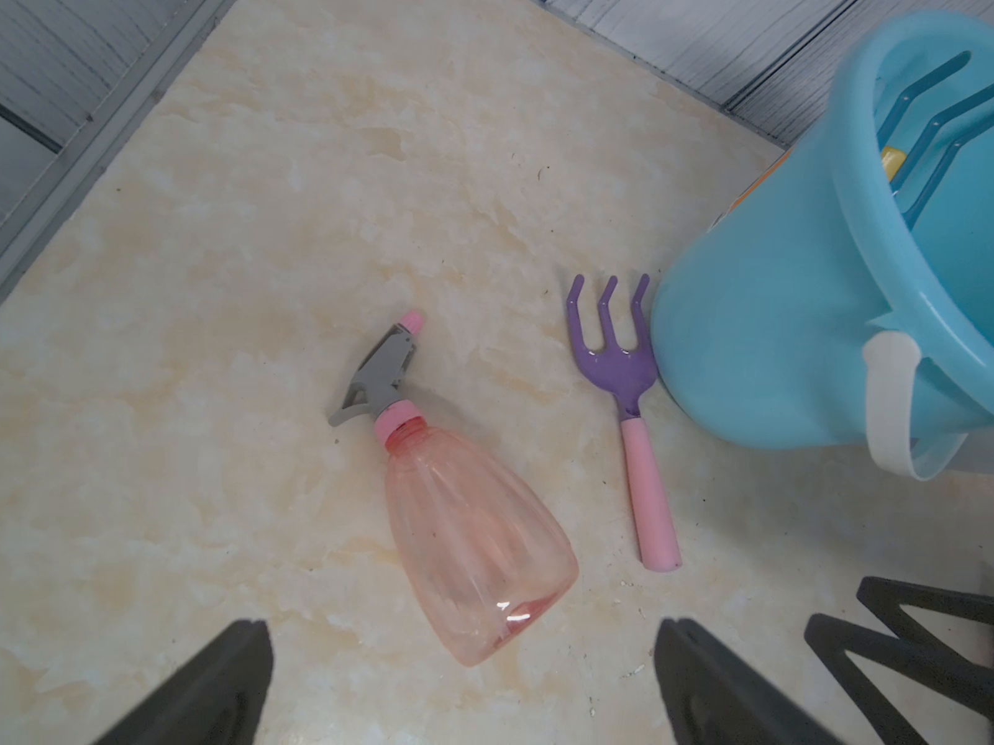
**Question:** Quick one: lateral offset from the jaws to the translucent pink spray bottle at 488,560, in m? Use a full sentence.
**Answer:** The off-center distance of the translucent pink spray bottle at 488,560 from the gripper centerline is 0.019 metres right.

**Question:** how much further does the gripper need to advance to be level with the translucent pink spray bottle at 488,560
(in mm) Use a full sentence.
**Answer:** Along the tool axis, the translucent pink spray bottle at 488,560 sits beyond the tool tip by 84 millimetres.

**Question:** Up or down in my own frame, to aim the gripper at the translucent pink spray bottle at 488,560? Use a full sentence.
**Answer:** To aim directly at the translucent pink spray bottle at 488,560, the end effector must shift, in its own frame, down.

